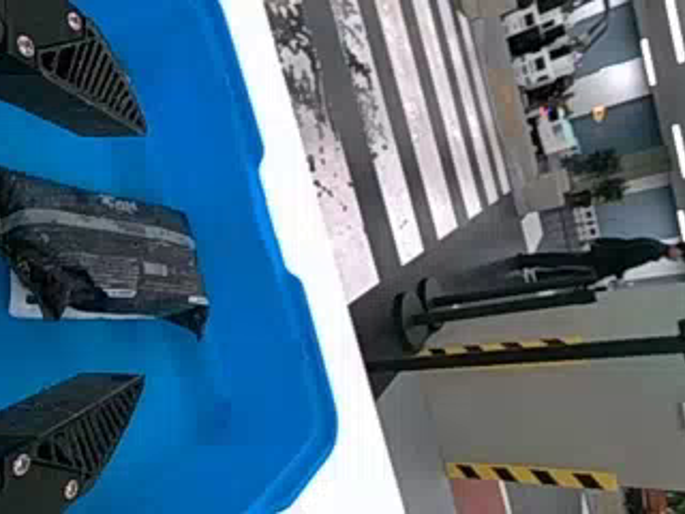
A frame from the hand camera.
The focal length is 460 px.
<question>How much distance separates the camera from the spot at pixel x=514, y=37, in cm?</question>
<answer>824.8 centimeters.</answer>
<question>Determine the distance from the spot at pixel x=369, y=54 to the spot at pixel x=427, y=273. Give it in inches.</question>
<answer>roughly 53.9 inches</answer>
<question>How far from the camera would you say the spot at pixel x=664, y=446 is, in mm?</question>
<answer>The depth is 2058 millimeters.</answer>
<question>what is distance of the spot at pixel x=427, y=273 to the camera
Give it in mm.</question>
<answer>It's roughly 2947 millimeters from the lens.</answer>
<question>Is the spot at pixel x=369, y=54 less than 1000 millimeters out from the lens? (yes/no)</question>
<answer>no</answer>
